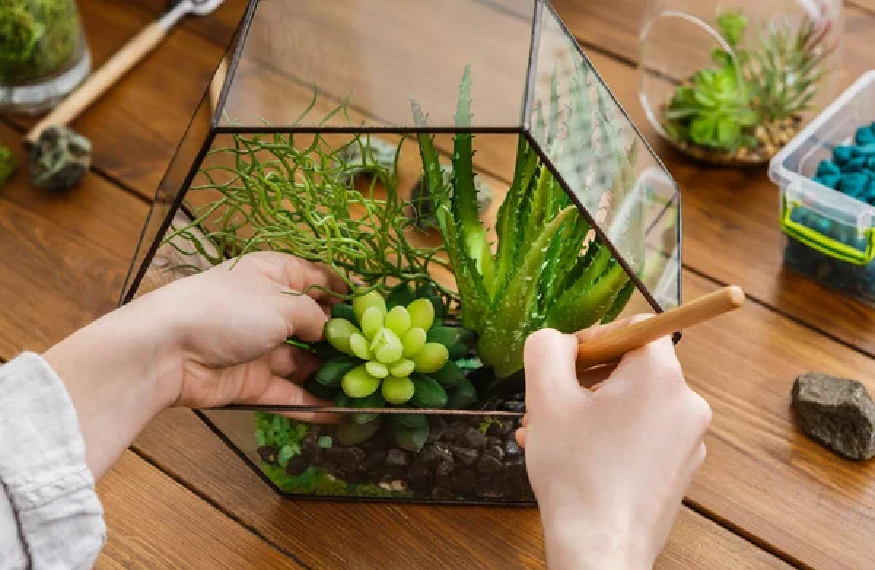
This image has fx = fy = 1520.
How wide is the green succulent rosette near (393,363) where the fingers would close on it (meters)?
About 0.079 m.
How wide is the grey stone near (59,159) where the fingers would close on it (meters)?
About 0.041 m.
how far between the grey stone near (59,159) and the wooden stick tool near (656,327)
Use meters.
About 0.468 m.
